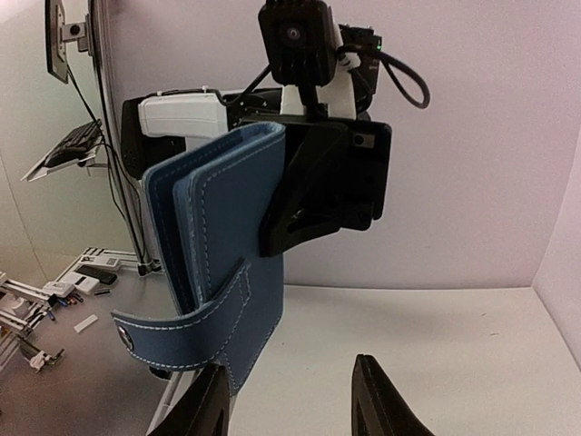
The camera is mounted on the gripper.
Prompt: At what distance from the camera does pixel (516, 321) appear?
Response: Estimated at 55.4 cm.

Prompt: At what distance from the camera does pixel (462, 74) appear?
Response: Estimated at 48.4 cm.

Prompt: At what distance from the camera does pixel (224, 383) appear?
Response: Estimated at 9.1 cm.

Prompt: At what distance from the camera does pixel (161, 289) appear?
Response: Estimated at 72.2 cm.

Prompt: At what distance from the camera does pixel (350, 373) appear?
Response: Estimated at 50.8 cm.

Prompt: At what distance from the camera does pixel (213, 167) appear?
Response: Estimated at 9.1 cm.

